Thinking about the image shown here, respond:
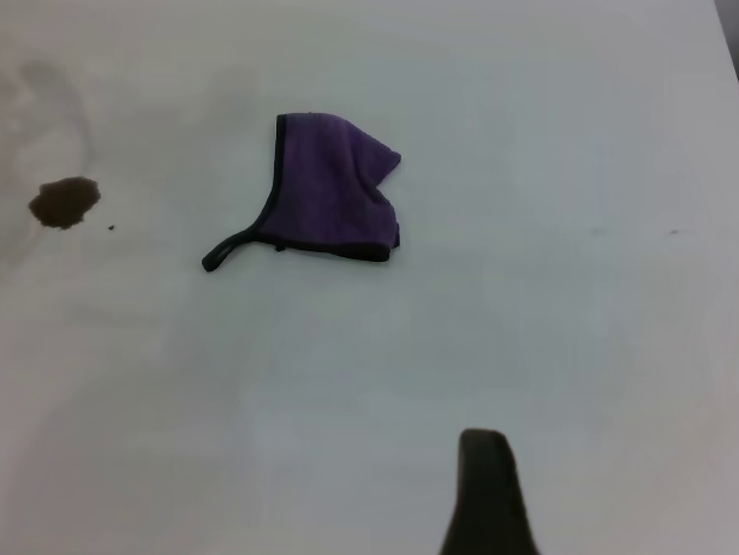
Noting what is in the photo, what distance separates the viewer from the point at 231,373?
50.6 centimetres

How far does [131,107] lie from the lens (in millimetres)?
636

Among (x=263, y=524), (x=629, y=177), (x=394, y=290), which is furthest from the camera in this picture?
(x=629, y=177)

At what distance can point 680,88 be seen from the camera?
65.3 centimetres

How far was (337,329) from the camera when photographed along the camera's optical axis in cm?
52.4

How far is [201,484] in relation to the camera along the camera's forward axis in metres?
0.466

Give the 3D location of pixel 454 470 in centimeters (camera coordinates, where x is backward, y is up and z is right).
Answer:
(-47.2, -12.4, 5.5)

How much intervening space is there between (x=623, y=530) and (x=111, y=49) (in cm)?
57.7

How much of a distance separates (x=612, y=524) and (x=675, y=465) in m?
0.060

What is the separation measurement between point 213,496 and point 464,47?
45.2 cm

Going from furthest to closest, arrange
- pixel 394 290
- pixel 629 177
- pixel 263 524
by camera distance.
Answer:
pixel 629 177
pixel 394 290
pixel 263 524

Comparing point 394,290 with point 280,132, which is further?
point 280,132

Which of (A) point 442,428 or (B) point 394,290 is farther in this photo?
(B) point 394,290

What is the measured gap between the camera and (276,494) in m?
0.463

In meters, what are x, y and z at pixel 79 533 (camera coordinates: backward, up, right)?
(-0.450, -0.157, -0.177)

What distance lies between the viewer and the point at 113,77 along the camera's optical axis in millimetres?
654

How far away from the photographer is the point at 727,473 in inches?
18.64

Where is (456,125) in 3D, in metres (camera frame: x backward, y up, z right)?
(-0.628, 0.130, 0.074)

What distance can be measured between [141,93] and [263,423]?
0.330m

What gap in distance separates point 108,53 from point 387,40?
25.5 centimetres

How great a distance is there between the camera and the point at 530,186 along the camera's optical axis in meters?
0.594

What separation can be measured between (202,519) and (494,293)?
25.5 cm

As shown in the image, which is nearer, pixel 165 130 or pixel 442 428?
pixel 442 428
